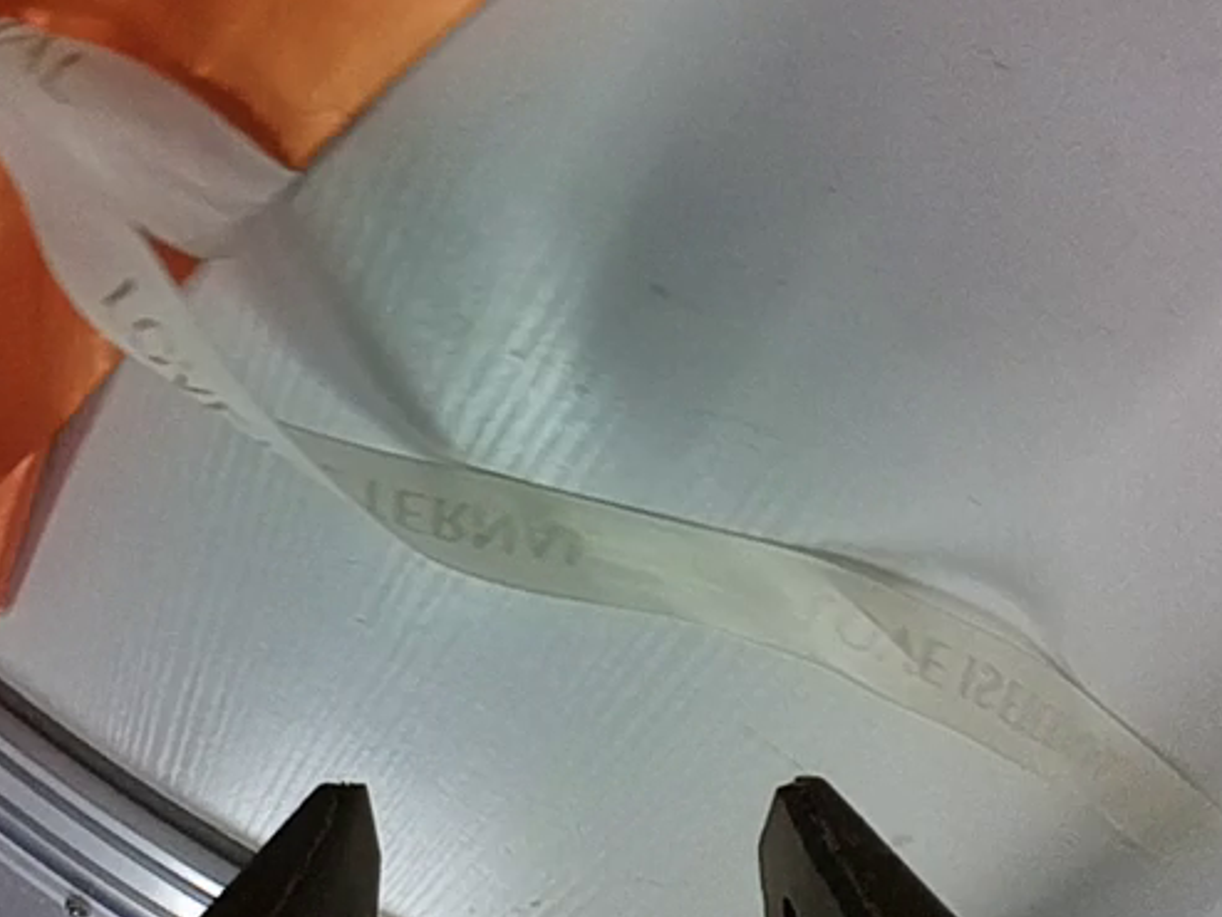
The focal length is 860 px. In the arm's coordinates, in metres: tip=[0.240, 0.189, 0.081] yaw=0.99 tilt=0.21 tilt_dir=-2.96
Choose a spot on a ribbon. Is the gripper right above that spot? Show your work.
Ribbon: at (611, 558)
Where the gripper would land: (637, 512)
Gap right in the picture ≈ -0.006 m
Gap up in the picture ≈ -0.011 m
Picture right, in the arm's axes = (cos(yaw), sin(yaw)) = (cos(0.99), sin(0.99)) = (0.549, 0.836)
Picture up, in the arm's axes = (-sin(yaw), cos(yaw)) = (-0.836, 0.549)
Move = gap right × picture right + gap up × picture up = -0.006 × (0.549, 0.836) + (-0.011) × (-0.836, 0.549) = (0.006, -0.011) m
Goal = tip + move = (0.240, 0.189) + (0.006, -0.011) = (0.246, 0.178) m
Distance to move = √(0.006² + (-0.011)²) = 0.013 m
Lined up (within 0.02 m)? 0.013 < 0.02, so yes
